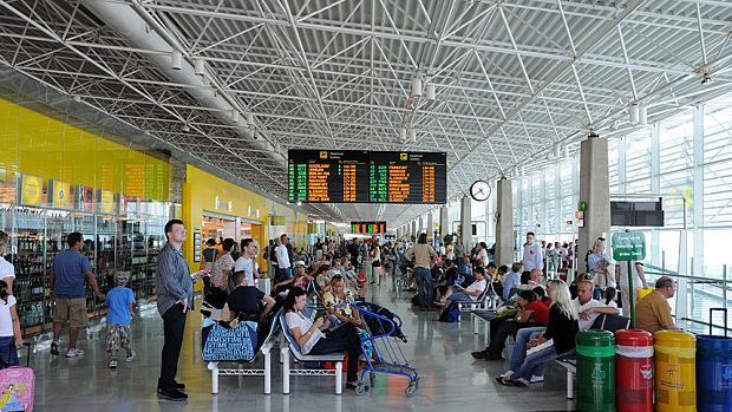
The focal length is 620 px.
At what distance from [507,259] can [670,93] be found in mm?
8572

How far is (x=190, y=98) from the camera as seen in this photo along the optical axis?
19000mm

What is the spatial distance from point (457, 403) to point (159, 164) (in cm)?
1283

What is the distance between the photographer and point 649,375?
5531 mm

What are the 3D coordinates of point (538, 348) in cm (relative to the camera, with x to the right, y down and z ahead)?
(182, 150, 655)

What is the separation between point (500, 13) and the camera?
11.2m

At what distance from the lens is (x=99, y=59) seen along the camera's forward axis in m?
14.5

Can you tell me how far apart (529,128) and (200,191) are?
40.8 feet

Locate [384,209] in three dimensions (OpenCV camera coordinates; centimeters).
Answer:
(183, 36, 6247)

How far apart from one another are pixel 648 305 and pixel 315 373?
138 inches

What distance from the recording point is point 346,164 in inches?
640

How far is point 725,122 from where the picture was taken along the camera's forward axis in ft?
59.8

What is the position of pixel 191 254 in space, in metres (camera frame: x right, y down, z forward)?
(-5.24, 1.46, 18.77)

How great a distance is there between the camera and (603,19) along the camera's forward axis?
11641 mm

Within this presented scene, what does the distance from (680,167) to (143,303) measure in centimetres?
1680

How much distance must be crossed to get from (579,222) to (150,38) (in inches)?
400

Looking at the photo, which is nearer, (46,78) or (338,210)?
(46,78)

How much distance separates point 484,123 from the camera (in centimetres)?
2244

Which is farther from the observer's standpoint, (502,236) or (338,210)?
(338,210)

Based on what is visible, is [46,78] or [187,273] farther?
[46,78]

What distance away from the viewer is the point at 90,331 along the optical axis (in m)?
10.8

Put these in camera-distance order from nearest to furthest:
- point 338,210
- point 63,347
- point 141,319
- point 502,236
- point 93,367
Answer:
point 93,367
point 63,347
point 141,319
point 502,236
point 338,210

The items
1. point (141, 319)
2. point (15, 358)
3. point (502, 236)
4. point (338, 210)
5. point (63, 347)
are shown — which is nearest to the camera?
point (15, 358)
